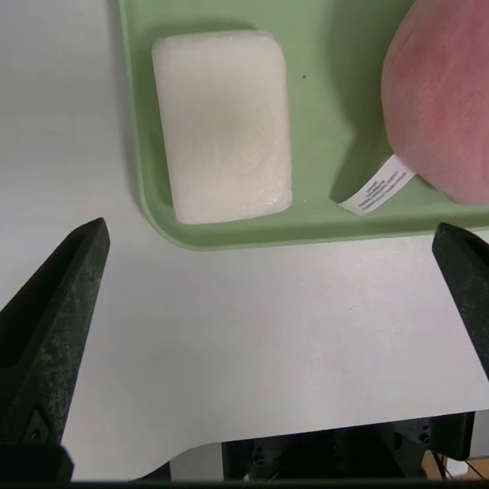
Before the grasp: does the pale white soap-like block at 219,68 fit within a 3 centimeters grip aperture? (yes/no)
No
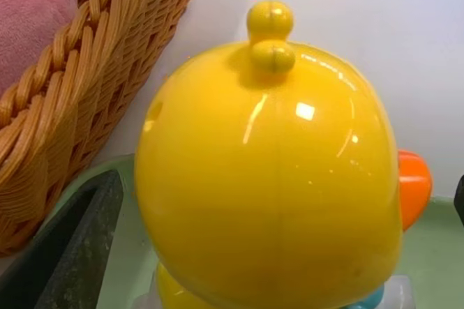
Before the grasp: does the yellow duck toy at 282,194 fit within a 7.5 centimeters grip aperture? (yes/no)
Yes
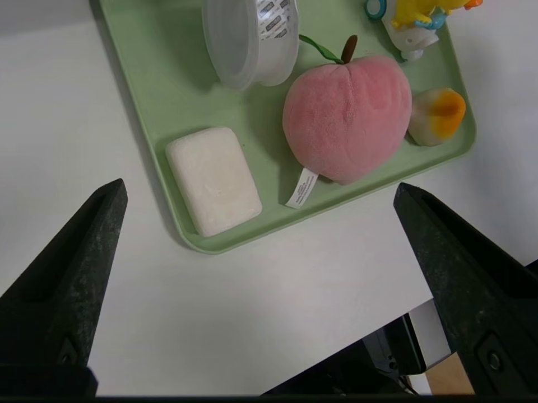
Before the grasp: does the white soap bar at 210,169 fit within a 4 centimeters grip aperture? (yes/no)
No
